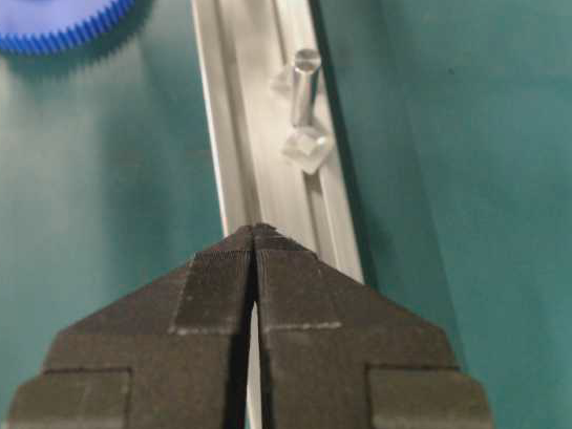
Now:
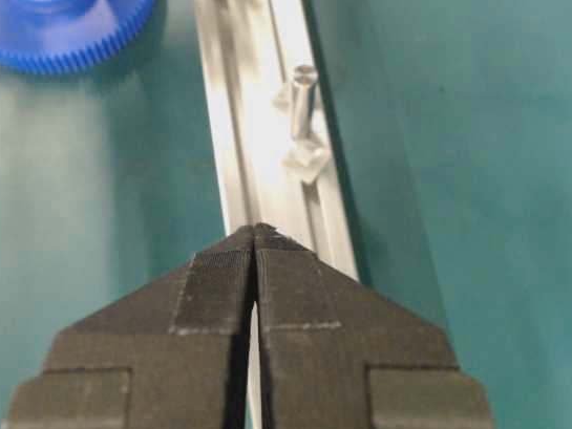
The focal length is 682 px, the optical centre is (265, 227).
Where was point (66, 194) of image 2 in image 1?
[55, 184]
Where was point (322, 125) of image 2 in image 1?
[325, 110]
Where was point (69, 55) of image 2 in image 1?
[56, 33]
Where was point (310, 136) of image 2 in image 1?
[312, 123]
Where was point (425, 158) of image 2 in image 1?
[432, 146]
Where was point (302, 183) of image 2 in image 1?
[304, 173]
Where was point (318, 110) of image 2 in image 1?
[321, 95]
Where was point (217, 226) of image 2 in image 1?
[215, 219]
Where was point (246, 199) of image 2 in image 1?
[244, 192]
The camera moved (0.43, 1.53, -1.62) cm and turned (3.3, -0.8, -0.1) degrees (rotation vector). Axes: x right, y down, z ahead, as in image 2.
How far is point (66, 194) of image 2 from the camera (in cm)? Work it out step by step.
In image 1: (55, 184)
Lens distortion: small
Corrected for the turn = (55, 184) rotated by (-3.3, 0.8, 0.1) degrees = (66, 223)
Disparity in y = 223 − 194 = 29 px
Pixels from centre = 223 − 227 = -4 px
Depth = (focal length × move down − pixels from centre × move ahead) / disparity = (682 × 1.53 − (-4) × (-1.62)) / 29 = (1043.46 − 6.48) / 29 = 1036.98 / 29 = 35.8 cm
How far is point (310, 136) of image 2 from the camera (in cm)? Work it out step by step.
In image 1: (312, 123)
Lens distortion: small
Corrected for the turn = (312, 123) rotated by (-3.3, 0.8, 0.1) degrees = (321, 163)
Disparity in y = 163 − 136 = 27 px
Pixels from centre = 163 − 227 = -64 px
Depth = (focal length × move down − pixels from centre × move ahead) / disparity = (682 × 1.53 − (-64) × (-1.62)) / 27 = (1043.46 − 103.68) / 27 = 939.78 / 27 = 34.8 cm
